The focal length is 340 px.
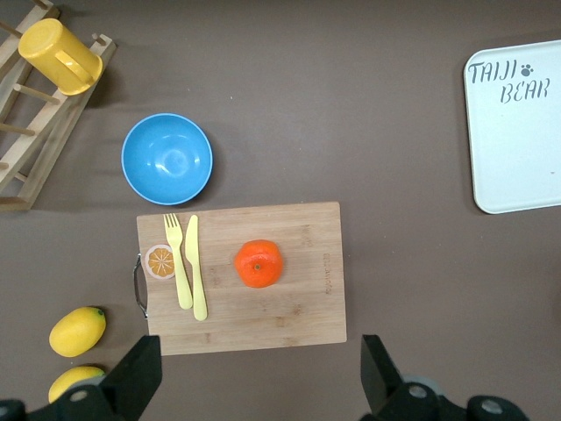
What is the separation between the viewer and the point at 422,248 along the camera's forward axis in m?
0.57

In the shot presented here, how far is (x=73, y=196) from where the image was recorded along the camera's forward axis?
55.3 centimetres

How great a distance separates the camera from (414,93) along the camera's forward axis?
1.808ft

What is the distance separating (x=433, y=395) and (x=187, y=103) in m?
0.54

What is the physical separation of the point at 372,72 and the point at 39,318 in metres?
0.69

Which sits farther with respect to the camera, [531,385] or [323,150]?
[531,385]

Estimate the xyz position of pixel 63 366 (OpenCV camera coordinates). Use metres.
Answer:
(-0.374, 0.259, 0.574)

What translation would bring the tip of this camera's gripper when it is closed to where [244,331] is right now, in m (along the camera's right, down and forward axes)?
(-0.055, 0.132, 0.400)

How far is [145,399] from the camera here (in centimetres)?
13.5

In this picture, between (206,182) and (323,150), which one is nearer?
(206,182)

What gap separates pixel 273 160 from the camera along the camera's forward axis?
555mm

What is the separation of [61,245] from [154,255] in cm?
16.1

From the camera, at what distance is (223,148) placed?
552 mm

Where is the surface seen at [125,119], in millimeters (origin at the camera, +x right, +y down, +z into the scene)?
(-254, -153, 545)

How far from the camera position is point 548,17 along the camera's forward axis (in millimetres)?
546

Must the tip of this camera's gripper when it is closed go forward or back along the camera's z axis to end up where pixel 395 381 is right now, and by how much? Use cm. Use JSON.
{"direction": "back", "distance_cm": 5.1}

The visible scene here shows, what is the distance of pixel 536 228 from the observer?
1.877 feet

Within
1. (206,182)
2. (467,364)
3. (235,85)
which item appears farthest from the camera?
(467,364)

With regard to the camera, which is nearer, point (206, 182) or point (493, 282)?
point (206, 182)

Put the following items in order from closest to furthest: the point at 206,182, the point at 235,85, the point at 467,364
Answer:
the point at 206,182 < the point at 235,85 < the point at 467,364

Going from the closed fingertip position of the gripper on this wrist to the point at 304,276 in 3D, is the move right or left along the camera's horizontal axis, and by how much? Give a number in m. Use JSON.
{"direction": "right", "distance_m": 0.045}

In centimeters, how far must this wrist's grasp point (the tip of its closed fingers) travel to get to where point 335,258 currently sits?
40.4

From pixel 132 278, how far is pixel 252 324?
0.21 m

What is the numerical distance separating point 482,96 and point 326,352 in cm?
50.0

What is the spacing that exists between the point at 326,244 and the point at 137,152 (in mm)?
328

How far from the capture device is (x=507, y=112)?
0.56m

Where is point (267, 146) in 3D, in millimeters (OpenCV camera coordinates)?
(-25, -111, 553)
